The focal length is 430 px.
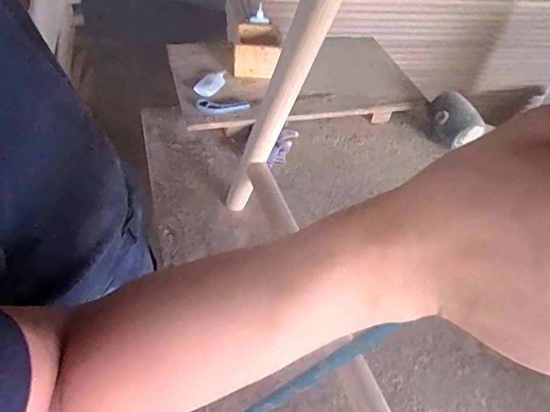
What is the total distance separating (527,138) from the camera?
0.174m

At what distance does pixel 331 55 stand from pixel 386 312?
3.442ft

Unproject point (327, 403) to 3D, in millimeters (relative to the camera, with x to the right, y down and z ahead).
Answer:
(73, 276, 603)

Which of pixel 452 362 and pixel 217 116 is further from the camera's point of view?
pixel 217 116

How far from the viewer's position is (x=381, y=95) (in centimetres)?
105.8

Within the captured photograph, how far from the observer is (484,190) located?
17.3cm

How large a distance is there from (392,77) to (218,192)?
1.910ft

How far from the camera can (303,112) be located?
3.167ft

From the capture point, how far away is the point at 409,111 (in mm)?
1086

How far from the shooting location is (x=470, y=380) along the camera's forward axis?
652 mm

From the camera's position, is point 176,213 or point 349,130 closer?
point 176,213

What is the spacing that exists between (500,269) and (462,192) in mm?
34

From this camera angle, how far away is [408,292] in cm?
19.9

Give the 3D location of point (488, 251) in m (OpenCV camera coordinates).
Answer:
(0.083, 0.018, 0.168)

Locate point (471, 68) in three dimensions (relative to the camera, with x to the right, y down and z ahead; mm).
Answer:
(868, -609, 1907)

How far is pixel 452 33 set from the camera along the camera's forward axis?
1.731 meters

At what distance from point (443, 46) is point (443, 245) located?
1831mm

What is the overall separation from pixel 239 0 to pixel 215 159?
991 millimetres

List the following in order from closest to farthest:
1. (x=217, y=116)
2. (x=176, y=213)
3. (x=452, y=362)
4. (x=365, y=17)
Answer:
(x=452, y=362)
(x=176, y=213)
(x=217, y=116)
(x=365, y=17)

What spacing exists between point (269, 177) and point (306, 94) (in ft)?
1.285

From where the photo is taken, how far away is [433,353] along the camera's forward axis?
68.2 centimetres

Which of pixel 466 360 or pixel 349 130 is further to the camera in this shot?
pixel 349 130

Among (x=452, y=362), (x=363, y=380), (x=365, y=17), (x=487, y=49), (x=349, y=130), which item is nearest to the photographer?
(x=363, y=380)
